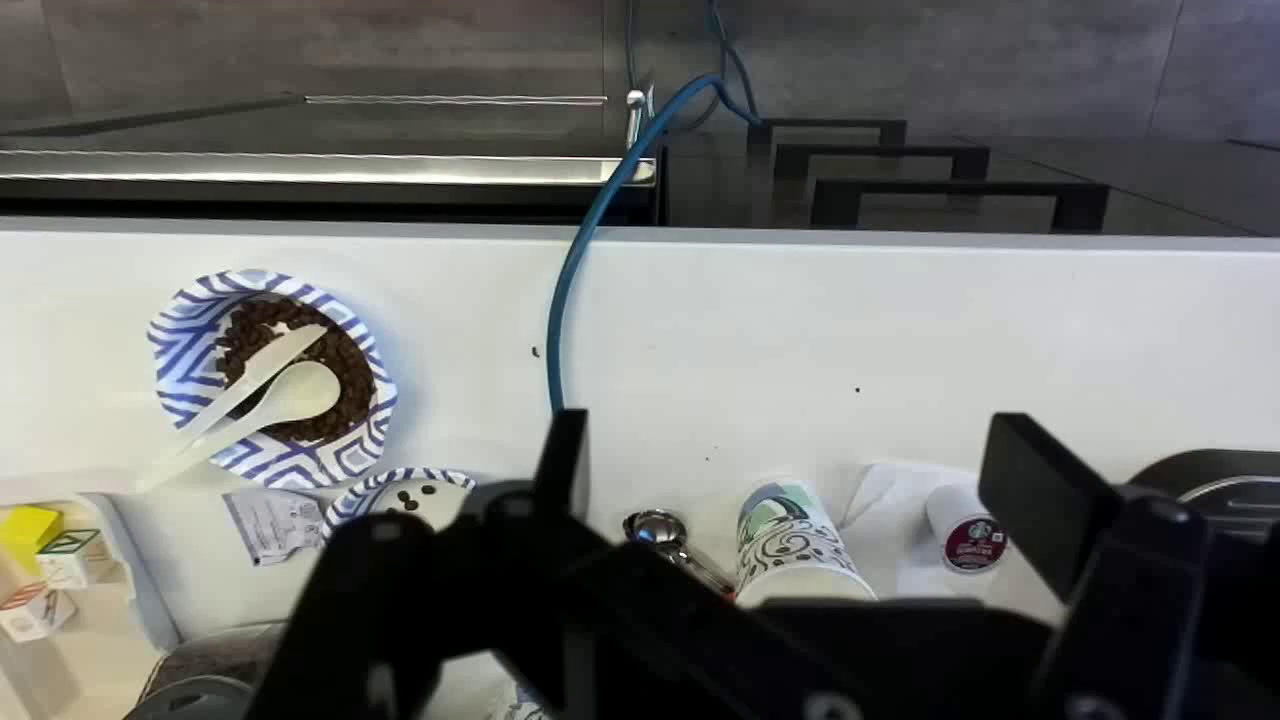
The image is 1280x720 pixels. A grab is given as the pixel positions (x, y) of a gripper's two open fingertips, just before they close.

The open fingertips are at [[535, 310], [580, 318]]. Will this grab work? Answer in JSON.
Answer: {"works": true}

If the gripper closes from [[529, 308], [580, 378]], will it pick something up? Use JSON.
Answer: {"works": false, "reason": "slips"}

